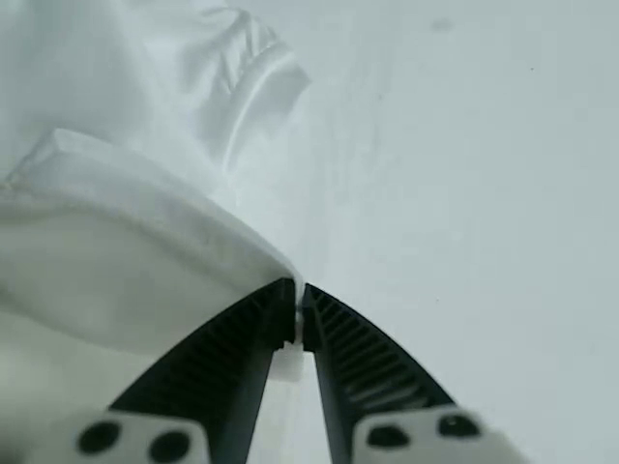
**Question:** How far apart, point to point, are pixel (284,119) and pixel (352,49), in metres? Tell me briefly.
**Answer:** The actual distance between pixel (284,119) and pixel (352,49) is close to 0.050 metres.

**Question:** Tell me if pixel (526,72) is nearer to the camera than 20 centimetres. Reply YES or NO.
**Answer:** NO

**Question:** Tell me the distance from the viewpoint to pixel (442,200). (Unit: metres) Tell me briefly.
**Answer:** Looking through the camera, pixel (442,200) is about 0.226 metres away.

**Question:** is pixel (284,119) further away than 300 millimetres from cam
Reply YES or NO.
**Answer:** NO

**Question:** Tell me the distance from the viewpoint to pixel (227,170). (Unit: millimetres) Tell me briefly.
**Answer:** Relative to the camera, pixel (227,170) sits at a depth of 185 millimetres.

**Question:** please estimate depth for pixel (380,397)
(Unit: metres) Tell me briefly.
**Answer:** Pixel (380,397) lies at roughly 0.079 metres from the camera.

